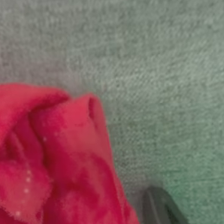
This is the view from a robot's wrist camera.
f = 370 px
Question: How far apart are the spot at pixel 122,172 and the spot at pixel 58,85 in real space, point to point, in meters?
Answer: around 0.026 m

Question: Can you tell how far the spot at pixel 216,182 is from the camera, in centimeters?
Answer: around 8.9 cm

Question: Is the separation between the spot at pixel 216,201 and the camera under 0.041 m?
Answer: no

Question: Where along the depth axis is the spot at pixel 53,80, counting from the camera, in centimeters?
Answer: around 8.8 cm

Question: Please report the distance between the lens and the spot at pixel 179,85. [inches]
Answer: around 3.5 in

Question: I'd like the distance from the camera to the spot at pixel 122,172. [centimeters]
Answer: around 8.9 cm

